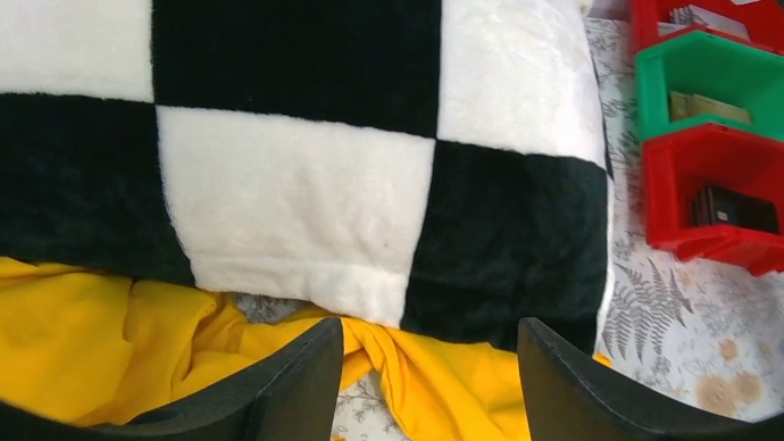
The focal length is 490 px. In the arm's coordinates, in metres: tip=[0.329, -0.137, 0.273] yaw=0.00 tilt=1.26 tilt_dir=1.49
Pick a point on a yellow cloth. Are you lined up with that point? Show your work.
Yellow cloth: at (91, 346)
Going straight down, the gripper lands at: (354, 402)
Gap right in the picture ≈ -0.159 m
Gap up in the picture ≈ 0.019 m
Picture right, in the arm's axes = (cos(yaw), sin(yaw)) = (cos(0.00), sin(0.00)) = (1.000, 0.000)
Picture up, in the arm's axes = (-sin(yaw), cos(yaw)) = (0.000, 1.000)
Move = gap right × picture right + gap up × picture up = -0.159 × (1.000, 0.000) + 0.019 × (0.000, 1.000) = (-0.159, 0.019) m
Target = tip + move = (0.329, -0.137) + (-0.159, 0.019) = (0.170, -0.118) m
Length of the move = √((-0.159)² + 0.019²) = 0.160 m
Lined up (within 0.02 m)? 0.160 ≥ 0.02, so no
